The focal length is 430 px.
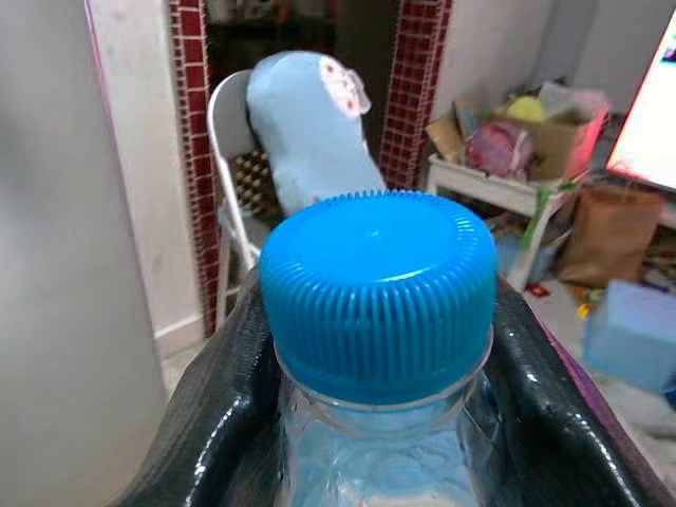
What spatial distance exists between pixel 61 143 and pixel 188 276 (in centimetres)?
75.8

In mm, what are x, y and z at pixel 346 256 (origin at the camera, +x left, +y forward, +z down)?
(-1, 61, 1)

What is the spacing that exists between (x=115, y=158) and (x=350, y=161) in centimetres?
61.9

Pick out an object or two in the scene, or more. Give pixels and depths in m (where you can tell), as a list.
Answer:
- clear water bottle (378, 423)
- blue cap (378, 290): 0.055 m

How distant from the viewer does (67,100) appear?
41.4 centimetres

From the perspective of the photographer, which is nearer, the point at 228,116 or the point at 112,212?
the point at 112,212

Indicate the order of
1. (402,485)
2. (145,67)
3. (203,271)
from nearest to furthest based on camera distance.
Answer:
1. (402,485)
2. (145,67)
3. (203,271)

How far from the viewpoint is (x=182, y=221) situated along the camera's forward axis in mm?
1072

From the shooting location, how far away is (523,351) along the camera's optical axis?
2.56 inches

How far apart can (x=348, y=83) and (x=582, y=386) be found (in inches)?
43.32

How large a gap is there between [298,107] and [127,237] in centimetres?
57.1

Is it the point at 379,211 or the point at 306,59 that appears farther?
the point at 306,59

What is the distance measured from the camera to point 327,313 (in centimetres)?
5.6

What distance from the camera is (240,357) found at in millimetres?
65

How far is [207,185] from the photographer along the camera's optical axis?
1055 mm

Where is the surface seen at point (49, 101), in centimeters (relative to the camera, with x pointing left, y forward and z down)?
(27.3, 40.4, -13.8)

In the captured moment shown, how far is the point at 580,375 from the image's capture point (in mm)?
63

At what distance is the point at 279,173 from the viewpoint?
37.03 inches
